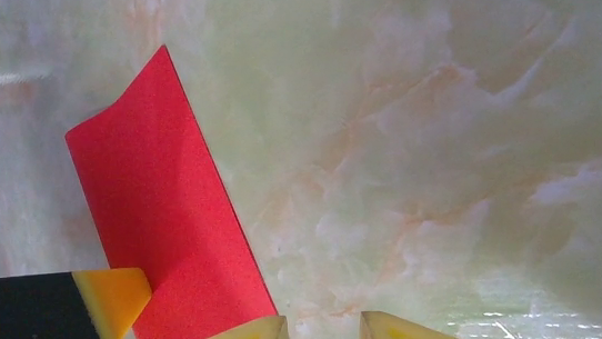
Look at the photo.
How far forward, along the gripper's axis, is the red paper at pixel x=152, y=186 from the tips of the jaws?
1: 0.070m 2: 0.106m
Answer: 2
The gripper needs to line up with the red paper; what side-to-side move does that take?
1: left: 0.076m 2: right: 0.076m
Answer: 1
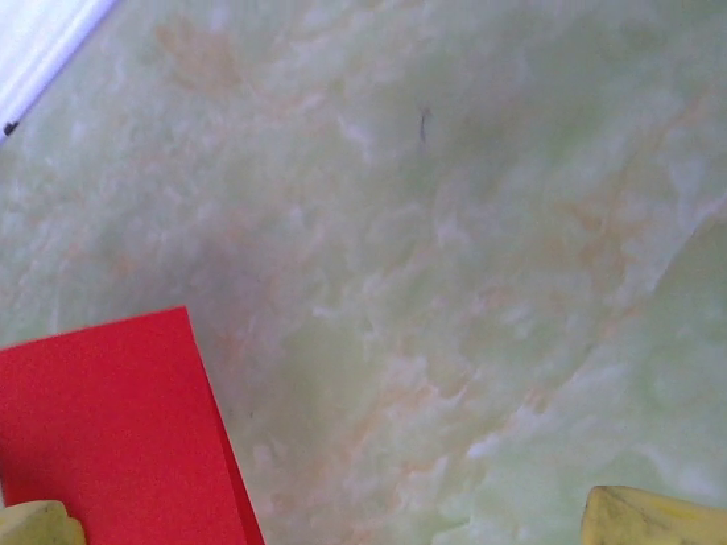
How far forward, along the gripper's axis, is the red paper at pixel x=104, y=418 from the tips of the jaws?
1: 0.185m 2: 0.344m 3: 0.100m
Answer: 3
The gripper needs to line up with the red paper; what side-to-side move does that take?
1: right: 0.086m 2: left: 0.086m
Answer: 2
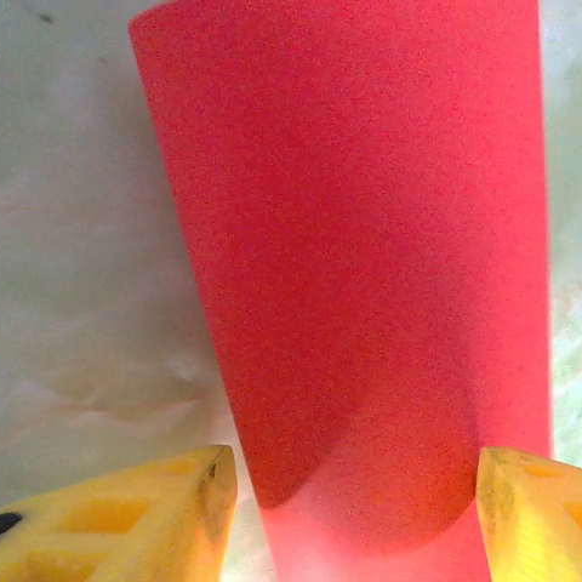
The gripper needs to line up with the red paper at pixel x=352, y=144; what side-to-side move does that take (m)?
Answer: Left: 0.001m
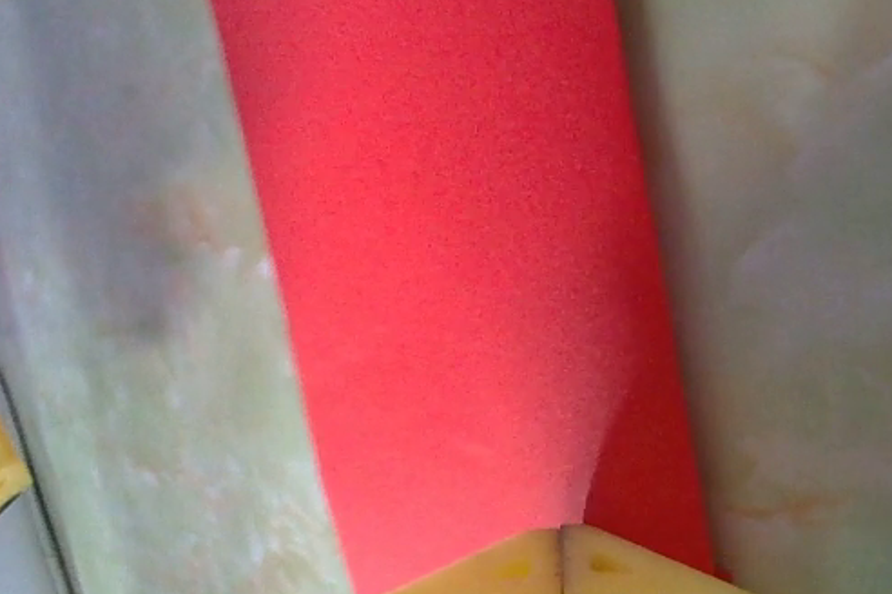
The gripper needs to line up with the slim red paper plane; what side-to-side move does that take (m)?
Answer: Left: 0.020m
